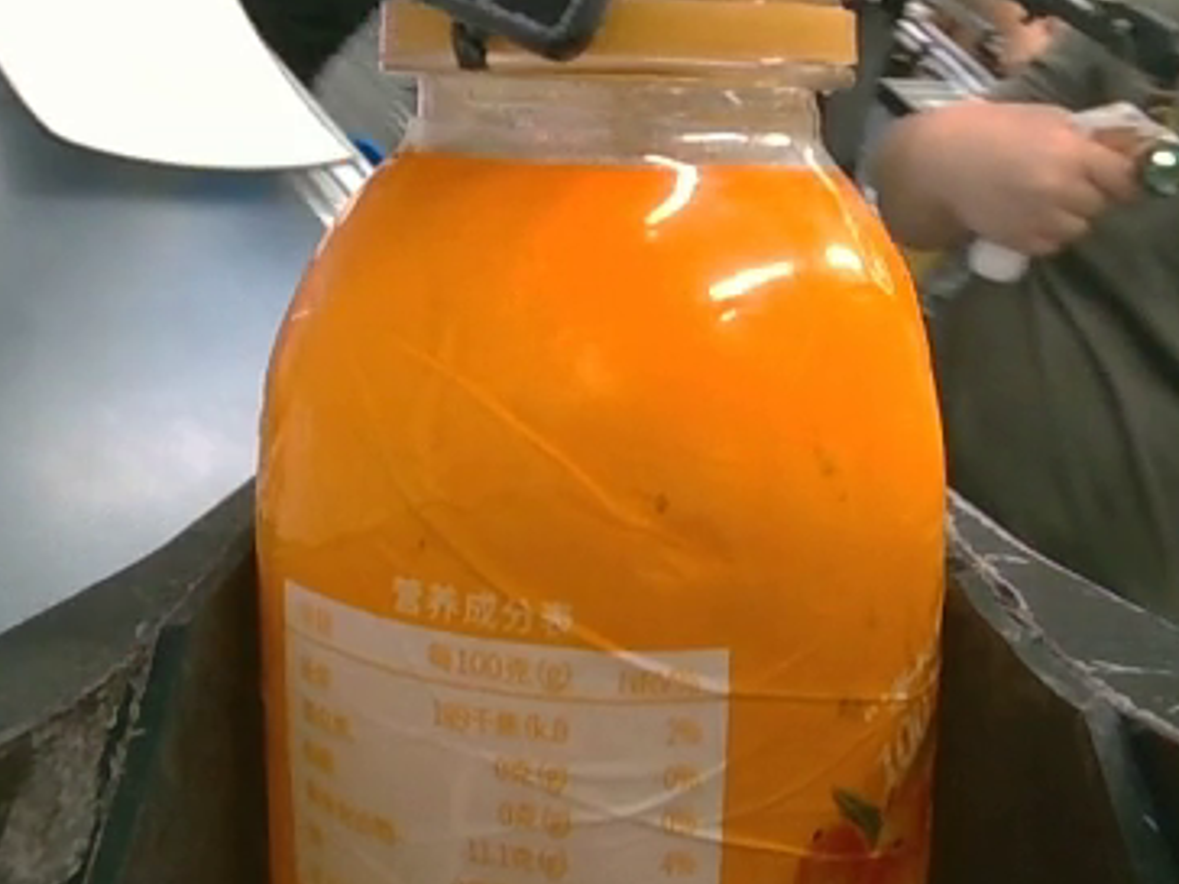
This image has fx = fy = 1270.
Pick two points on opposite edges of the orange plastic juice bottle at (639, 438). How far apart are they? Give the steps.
Actual size ≈ 5.4 cm
Endpoints: (263, 438), (937, 438)
Size in pixels = 937 − 263 = 674 px
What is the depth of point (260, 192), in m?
0.823
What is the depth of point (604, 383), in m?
0.090
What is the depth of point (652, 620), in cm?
9.1
